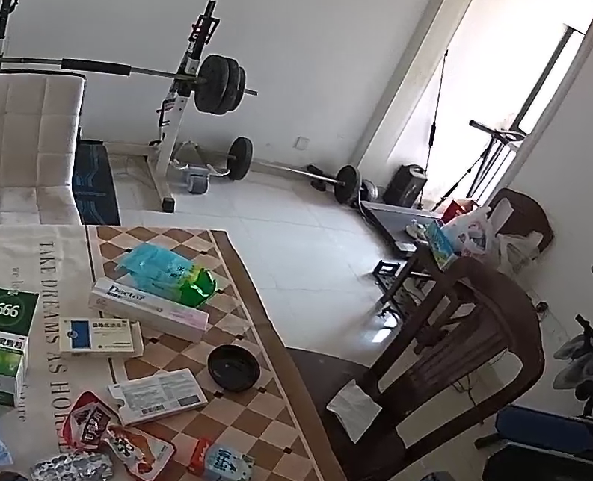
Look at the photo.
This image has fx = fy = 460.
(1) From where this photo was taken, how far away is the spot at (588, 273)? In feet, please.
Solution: Around 6.3 ft.
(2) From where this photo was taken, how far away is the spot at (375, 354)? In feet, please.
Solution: Around 7.1 ft.
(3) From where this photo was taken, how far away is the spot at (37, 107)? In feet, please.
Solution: Around 4.1 ft.
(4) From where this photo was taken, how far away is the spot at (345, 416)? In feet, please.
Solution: Around 3.8 ft.
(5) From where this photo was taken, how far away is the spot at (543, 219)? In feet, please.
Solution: Around 7.1 ft.
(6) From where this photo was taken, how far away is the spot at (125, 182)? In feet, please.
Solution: Around 7.9 ft.
